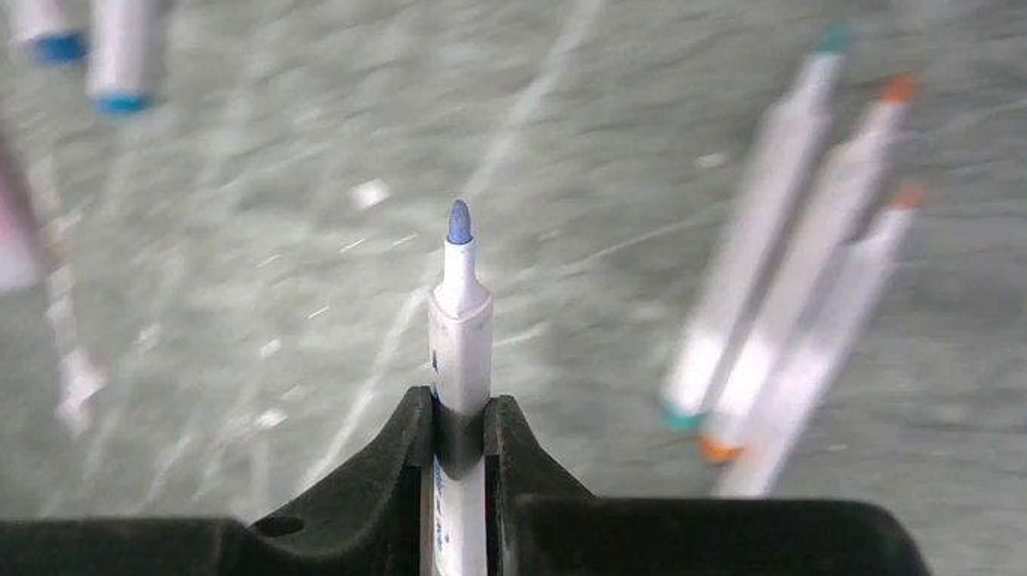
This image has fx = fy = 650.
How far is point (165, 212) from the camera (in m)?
0.213
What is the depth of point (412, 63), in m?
0.179
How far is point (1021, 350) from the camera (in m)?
0.174
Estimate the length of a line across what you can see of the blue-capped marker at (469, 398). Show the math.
Physical size ≈ 1.1 cm
Edge pixels: (436, 398), (488, 398)
Size in pixels = 488 - 436 = 52 px
